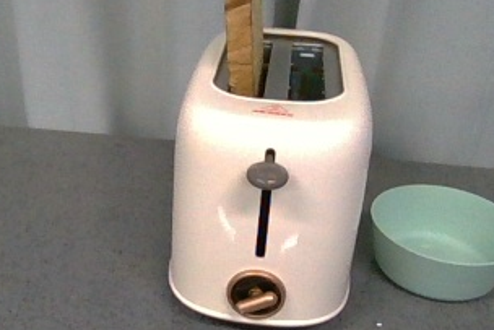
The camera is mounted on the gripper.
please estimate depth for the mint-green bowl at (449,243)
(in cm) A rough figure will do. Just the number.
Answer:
56
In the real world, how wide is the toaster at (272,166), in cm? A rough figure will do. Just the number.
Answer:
12
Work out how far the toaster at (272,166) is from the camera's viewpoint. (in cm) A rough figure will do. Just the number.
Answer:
37
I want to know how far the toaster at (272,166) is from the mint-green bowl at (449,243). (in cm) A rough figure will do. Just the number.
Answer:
27
